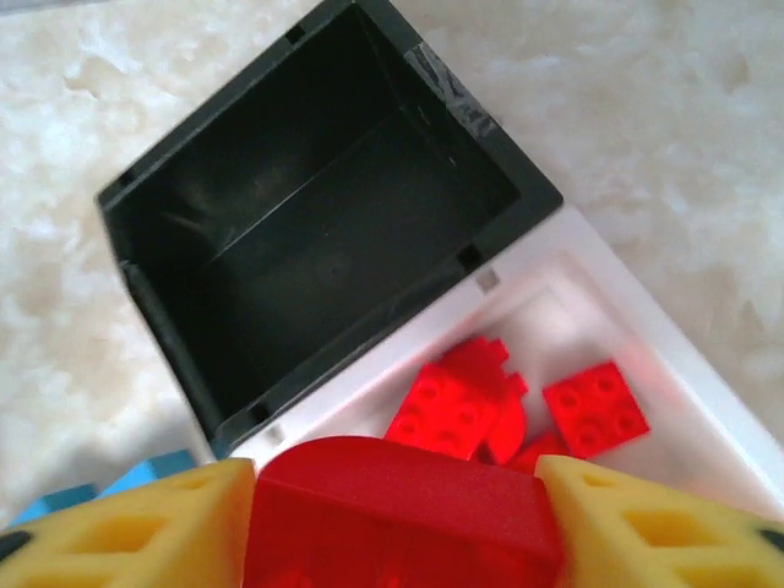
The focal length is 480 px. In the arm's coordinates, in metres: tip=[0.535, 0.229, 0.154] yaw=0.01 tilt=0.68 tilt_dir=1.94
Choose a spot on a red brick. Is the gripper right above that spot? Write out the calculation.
Red brick: at (398, 507)
Where the gripper would land: (395, 481)
Offset right in the picture ≈ 0.006 m
Offset up in the picture ≈ 0.000 m
Picture right, in the arm's axes = (cos(yaw), sin(yaw)) = (cos(0.01), sin(0.01)) = (1.000, 0.010)
Picture up, in the arm's axes = (-sin(yaw), cos(yaw)) = (-0.010, 1.000)
Move = offset right × picture right + offset up × picture up = 0.006 × (1.000, 0.010) + 0.000 × (-0.010, 1.000) = (0.006, 0.000) m
Goal = tip + move = (0.535, 0.229) + (0.006, 0.000) = (0.541, 0.229) m
Length of the move = √(0.006² + 0.000²) = 0.006 m
Lined up (within 0.02 m)? 0.006 < 0.02, so yes
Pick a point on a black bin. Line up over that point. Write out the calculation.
Black bin: at (331, 196)
Where the gripper would land: (395, 481)
Offset right in the picture ≈ -0.071 m
Offset up in the picture ≈ 0.117 m
Picture right, in the arm's axes = (cos(yaw), sin(yaw)) = (cos(0.01), sin(0.01)) = (1.000, 0.010)
Picture up, in the arm's axes = (-sin(yaw), cos(yaw)) = (-0.010, 1.000)
Move = offset right × picture right + offset up × picture up = -0.071 × (1.000, 0.010) + 0.117 × (-0.010, 1.000) = (-0.072, 0.116) m
Goal = tip + move = (0.535, 0.229) + (-0.072, 0.116) = (0.463, 0.345) m
Length of the move = √((-0.072)² + 0.116²) = 0.137 m
Lined up before the move (within 0.02 m)? 0.137 ≥ 0.02, so no
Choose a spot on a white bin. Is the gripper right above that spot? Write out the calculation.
White bin: at (556, 288)
Where the gripper would land: (395, 481)
Offset right in the picture ≈ 0.041 m
Offset up in the picture ≈ 0.063 m
Picture right, in the arm's axes = (cos(yaw), sin(yaw)) = (cos(0.01), sin(0.01)) = (1.000, 0.010)
Picture up, in the arm's axes = (-sin(yaw), cos(yaw)) = (-0.010, 1.000)
Move = offset right × picture right + offset up × picture up = 0.041 × (1.000, 0.010) + 0.063 × (-0.010, 1.000) = (0.040, 0.063) m
Goal = tip + move = (0.535, 0.229) + (0.040, 0.063) = (0.575, 0.292) m
Length of the move = √(0.040² + 0.063²) = 0.075 m
Lined up (within 0.02 m)? 0.075 ≥ 0.02, so no
